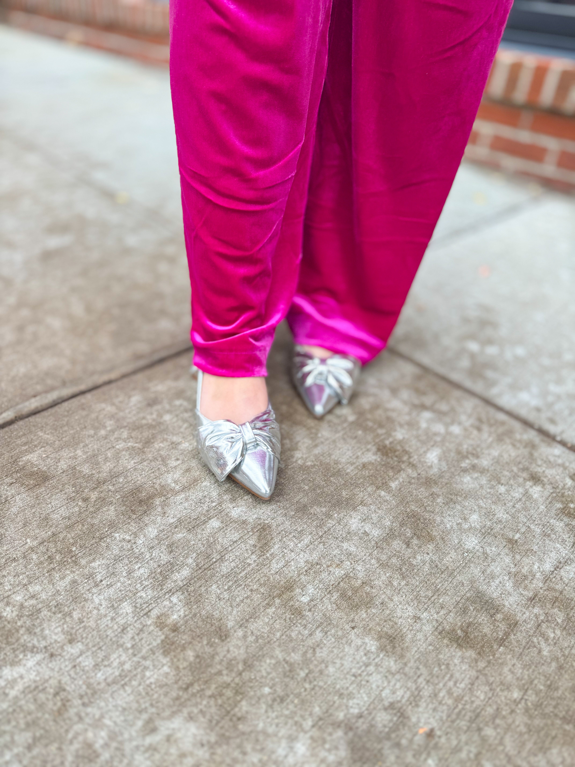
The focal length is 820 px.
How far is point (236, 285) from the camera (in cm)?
137.9
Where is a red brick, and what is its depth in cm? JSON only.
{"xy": [518, 149], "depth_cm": 254.4}
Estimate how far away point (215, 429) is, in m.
1.43
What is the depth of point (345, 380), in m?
1.57
